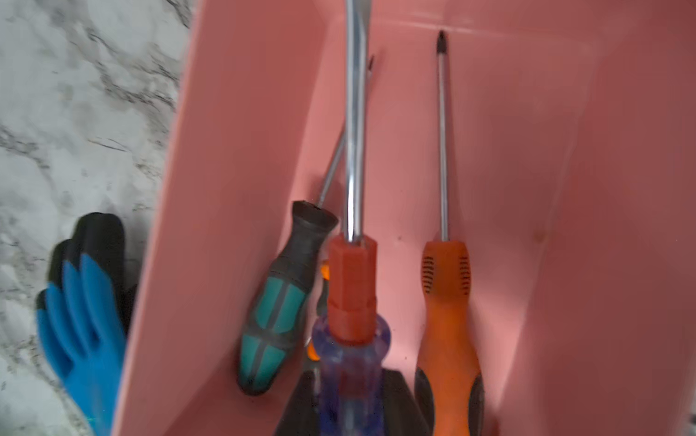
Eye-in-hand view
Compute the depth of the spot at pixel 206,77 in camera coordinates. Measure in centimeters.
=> The spot at pixel 206,77 sits about 10.1 cm away.
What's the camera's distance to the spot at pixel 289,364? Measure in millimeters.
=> Roughly 172 mm.
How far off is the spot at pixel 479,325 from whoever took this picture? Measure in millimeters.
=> Roughly 156 mm from the viewpoint.
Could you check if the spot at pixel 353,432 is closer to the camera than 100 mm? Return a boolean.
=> true
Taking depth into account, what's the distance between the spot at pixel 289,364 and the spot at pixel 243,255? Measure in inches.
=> ~2.6 in
